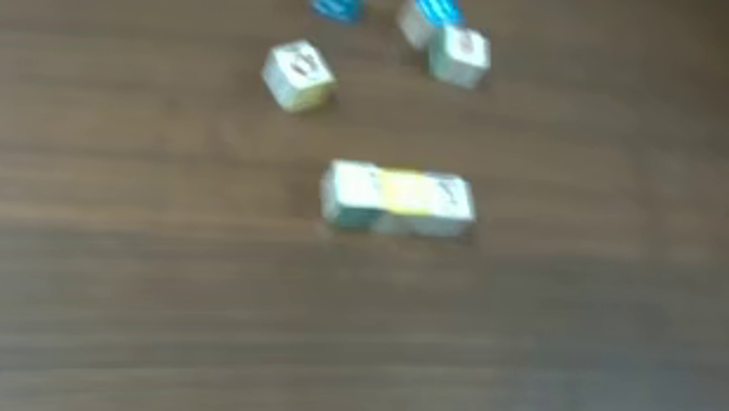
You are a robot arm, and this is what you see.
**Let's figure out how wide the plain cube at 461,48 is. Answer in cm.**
around 4.2cm

